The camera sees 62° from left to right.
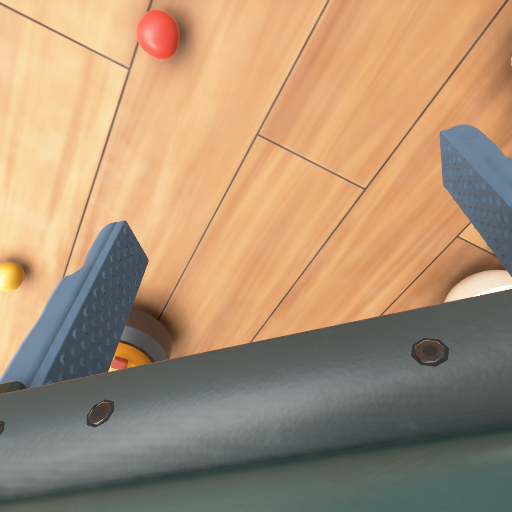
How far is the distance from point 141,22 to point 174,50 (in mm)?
32

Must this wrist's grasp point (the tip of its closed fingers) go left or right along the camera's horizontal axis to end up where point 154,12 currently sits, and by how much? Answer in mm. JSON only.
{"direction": "left", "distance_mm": 89}

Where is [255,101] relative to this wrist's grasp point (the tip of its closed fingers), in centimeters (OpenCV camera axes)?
(-0.9, -12.7, 24.9)

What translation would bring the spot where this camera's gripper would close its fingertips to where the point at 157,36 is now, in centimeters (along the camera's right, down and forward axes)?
(-8.7, -15.6, 18.7)

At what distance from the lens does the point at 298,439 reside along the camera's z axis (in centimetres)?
5.3

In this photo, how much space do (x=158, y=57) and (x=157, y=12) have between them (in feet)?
0.108

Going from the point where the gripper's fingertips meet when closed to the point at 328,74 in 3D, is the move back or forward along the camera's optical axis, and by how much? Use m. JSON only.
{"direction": "forward", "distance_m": 0.234}

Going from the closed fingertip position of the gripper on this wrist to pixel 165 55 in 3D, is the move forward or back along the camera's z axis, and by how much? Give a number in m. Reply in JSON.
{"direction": "forward", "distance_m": 0.199}

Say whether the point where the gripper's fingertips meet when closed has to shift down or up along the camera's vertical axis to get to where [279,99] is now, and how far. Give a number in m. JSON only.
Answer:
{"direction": "up", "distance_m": 0.128}

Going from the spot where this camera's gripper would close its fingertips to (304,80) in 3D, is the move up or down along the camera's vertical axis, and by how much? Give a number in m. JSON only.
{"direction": "up", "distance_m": 0.142}

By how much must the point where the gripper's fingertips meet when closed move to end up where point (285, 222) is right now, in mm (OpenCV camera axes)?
(25, -19, 328)

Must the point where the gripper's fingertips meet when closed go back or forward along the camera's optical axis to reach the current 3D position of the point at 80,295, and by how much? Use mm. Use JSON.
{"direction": "back", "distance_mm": 28}

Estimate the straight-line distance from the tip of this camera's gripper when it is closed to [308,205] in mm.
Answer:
321

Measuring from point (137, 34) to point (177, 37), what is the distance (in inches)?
1.25

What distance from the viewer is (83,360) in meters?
0.113

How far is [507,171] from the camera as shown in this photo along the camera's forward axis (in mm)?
105

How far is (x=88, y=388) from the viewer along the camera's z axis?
0.072 metres

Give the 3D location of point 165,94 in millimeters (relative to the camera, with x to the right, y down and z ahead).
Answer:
(-85, -151, 398)

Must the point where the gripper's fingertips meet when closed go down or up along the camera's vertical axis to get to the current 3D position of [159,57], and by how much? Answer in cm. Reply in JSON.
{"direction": "up", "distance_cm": 14.6}

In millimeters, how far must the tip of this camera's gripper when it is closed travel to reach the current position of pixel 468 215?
61
